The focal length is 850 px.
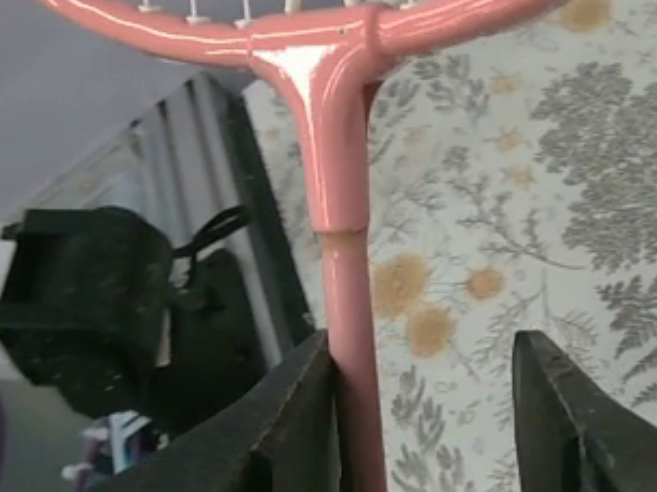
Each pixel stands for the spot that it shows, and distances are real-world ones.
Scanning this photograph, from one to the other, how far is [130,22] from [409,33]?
0.050 metres

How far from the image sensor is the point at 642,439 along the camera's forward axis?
91 mm

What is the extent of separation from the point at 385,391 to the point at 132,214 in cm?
15.7

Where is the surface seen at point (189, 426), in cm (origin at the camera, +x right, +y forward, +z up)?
(-7.6, 48.1, -10.0)

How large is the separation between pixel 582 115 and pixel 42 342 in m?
0.301

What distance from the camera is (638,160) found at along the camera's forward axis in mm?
425

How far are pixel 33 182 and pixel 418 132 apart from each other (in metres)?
0.384

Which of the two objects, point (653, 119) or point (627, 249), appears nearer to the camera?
point (627, 249)

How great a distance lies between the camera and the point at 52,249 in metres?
0.419

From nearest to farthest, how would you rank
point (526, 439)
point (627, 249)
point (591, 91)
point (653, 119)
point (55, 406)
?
point (526, 439) < point (627, 249) < point (653, 119) < point (591, 91) < point (55, 406)

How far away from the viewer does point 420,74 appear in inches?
22.09

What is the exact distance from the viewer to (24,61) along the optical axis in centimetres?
68.1

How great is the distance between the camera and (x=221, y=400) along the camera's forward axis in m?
0.479

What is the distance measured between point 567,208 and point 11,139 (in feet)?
1.593

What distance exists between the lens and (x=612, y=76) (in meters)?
0.464

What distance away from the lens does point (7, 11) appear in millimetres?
649

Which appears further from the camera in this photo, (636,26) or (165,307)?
(636,26)

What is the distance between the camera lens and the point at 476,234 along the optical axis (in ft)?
1.521

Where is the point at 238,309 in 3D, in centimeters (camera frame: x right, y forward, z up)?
(-5.4, 53.4, -3.9)

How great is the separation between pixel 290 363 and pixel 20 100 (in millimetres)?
637

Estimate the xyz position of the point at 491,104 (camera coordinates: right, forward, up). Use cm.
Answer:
(10.0, 50.8, 8.6)

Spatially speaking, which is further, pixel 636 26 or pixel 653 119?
pixel 636 26

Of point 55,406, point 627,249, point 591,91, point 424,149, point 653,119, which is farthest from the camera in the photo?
point 55,406
